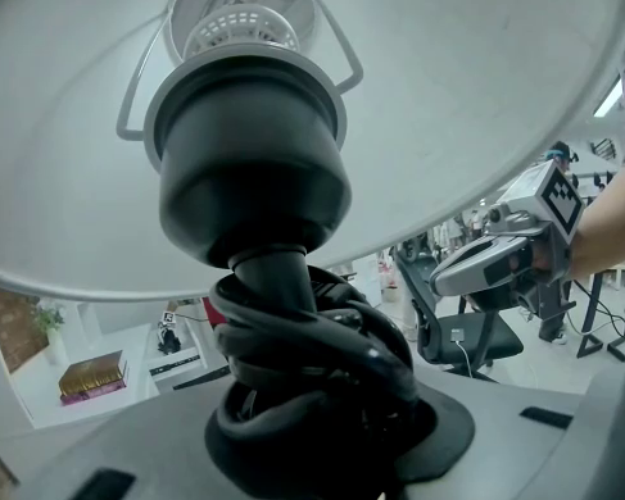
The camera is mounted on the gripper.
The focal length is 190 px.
point (461, 271) distance from viewpoint (mm) ... 149
point (469, 287) camera distance (mm) ... 147
depth at point (374, 280) (mm) ... 2969
farther one between point (483, 268) and point (458, 344) ... point (458, 344)
point (367, 264) camera depth (mm) ... 3000
depth reading for point (487, 344) (mm) ... 659
distance point (367, 264) to point (374, 280) (mm) ... 270
